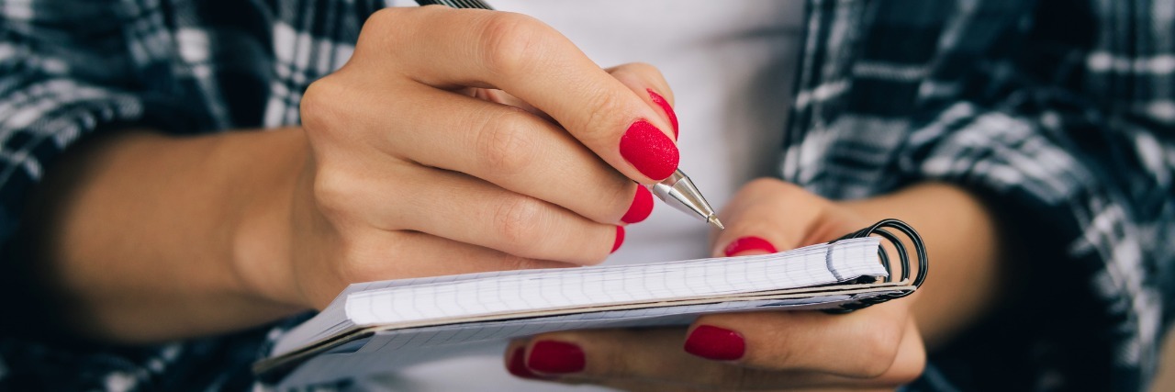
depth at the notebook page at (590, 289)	20.1 cm.
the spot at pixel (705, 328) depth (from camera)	25.7 cm.
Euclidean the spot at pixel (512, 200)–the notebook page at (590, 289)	5.2 cm.
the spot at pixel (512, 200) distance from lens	24.3 cm.
